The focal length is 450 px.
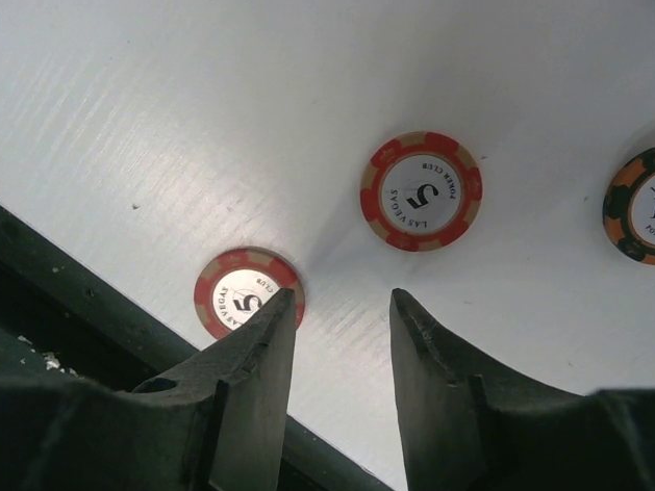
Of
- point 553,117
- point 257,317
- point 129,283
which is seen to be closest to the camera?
point 257,317

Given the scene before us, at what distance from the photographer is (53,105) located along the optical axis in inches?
5.84

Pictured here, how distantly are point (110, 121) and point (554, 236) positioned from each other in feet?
0.501

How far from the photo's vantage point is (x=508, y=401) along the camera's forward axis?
0.200 feet

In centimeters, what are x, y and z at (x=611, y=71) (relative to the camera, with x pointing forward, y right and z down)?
(13.2, 8.7, -5.3)

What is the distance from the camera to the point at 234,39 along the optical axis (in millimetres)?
137

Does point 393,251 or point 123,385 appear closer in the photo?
point 393,251

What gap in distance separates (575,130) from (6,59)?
0.594ft

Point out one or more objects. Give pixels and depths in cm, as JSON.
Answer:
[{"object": "red chip", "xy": [422, 189], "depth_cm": 14.7}]

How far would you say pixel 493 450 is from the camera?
0.166 feet

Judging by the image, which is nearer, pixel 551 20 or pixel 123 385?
pixel 551 20

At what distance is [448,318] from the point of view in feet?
0.534

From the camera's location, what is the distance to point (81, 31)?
14.0cm

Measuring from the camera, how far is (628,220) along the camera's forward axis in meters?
0.141

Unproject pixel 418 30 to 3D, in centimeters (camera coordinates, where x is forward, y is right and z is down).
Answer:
(13.2, 2.7, -6.4)

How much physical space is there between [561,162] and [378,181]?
6.0 centimetres

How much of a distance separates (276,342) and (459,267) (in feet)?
0.263

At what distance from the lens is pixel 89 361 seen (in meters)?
0.182
